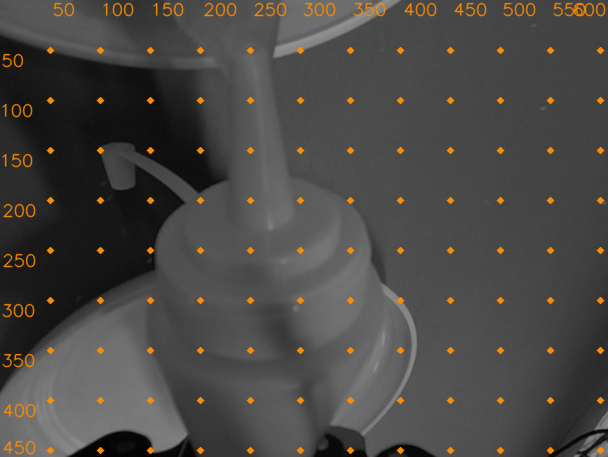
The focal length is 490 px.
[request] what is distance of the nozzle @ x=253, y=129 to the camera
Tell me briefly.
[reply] 8.5 cm from the camera.
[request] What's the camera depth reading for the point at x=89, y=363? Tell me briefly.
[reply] About 20.6 cm.
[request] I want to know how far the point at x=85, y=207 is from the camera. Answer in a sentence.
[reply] That's 17.2 cm.
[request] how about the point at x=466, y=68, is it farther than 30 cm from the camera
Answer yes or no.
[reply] No.
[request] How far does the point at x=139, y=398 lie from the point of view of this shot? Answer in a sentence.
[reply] It's about 23.6 cm away.
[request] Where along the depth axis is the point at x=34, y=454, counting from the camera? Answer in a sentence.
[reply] The depth is 21.8 cm.
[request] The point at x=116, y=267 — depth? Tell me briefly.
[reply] Looks like 19.0 cm.
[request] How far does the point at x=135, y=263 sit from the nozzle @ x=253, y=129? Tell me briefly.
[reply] Best guess: 12.5 cm.
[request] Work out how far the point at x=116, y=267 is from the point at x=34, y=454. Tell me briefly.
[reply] Close to 10.2 cm.
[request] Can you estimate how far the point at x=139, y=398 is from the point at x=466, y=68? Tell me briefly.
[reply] Just about 21.1 cm.
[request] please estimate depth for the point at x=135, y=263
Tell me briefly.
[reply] 19.2 cm.
